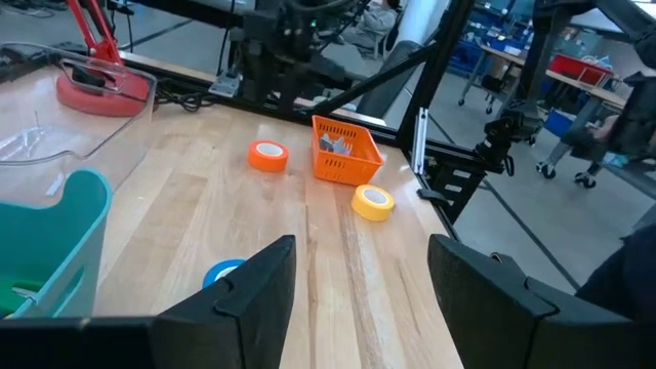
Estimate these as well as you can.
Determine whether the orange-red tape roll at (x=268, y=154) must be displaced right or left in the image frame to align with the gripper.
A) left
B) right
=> B
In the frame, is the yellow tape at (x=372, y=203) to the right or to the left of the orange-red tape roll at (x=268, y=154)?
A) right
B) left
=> A
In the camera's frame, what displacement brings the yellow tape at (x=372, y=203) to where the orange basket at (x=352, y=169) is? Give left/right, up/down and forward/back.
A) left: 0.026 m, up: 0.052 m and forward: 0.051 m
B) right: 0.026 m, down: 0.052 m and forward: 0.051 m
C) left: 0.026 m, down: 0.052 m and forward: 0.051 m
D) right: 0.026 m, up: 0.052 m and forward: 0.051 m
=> A
